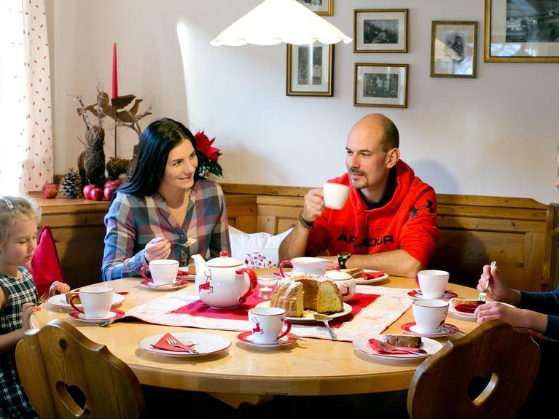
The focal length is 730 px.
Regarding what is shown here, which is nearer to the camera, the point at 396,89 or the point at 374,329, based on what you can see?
the point at 374,329

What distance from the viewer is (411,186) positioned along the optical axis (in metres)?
3.03

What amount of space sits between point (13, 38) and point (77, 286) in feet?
3.84

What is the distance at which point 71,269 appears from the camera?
3.38m

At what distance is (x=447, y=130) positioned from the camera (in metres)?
3.41

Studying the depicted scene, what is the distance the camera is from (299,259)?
234cm

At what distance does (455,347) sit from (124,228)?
1.59 m

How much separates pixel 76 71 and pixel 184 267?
163 centimetres

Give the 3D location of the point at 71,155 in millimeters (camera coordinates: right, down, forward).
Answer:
(-1099, -285, 3911)

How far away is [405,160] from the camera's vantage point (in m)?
3.45

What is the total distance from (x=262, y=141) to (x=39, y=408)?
225 centimetres

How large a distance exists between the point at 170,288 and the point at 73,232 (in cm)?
121

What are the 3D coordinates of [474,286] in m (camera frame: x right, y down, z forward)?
(0.91, 0.36, 3.37)

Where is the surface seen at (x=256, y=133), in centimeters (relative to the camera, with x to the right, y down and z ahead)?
(-11, -38, 371)

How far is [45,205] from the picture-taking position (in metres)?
3.27

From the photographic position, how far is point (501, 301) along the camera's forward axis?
224 cm

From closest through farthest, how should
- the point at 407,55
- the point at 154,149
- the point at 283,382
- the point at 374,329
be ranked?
1. the point at 283,382
2. the point at 374,329
3. the point at 154,149
4. the point at 407,55

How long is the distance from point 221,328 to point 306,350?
280 mm

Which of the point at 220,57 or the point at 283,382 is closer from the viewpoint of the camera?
the point at 283,382

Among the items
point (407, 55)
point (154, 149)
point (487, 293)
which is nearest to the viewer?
point (487, 293)

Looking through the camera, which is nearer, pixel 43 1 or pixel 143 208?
pixel 143 208

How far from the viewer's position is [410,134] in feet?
11.3

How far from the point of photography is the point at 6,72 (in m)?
3.38
